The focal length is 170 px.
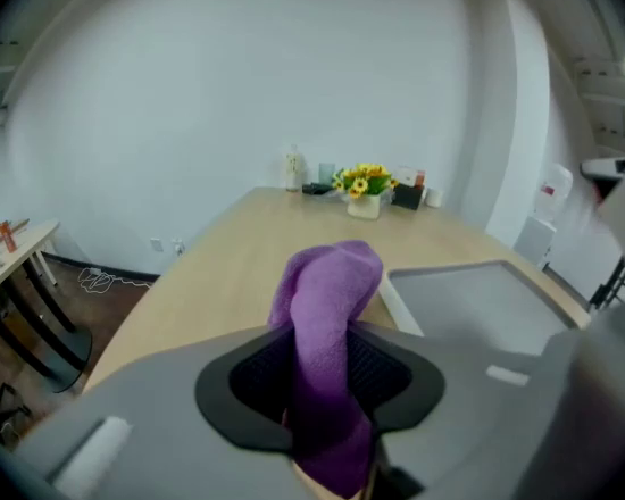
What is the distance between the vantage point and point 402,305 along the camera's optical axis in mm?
186

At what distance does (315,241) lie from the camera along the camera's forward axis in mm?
380

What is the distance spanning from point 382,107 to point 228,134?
730 mm

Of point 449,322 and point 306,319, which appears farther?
point 449,322

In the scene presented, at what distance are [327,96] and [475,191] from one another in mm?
1028

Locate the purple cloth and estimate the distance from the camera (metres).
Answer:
[327,327], 0.097 metres

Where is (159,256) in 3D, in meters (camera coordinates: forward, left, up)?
(0.955, 1.044, -0.054)

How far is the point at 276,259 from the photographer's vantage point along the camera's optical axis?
1.021 ft

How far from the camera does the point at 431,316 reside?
0.19 meters

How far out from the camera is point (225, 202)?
82.3 cm

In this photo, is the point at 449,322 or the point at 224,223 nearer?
the point at 449,322

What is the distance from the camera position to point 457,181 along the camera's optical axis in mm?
823

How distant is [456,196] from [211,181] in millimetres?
1447

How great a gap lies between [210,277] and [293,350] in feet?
0.71

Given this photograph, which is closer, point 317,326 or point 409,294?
point 317,326

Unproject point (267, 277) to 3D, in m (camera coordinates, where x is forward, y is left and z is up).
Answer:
(0.267, 0.071, -0.045)

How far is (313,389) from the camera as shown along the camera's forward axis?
3.40 inches

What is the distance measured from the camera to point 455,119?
24.69 inches
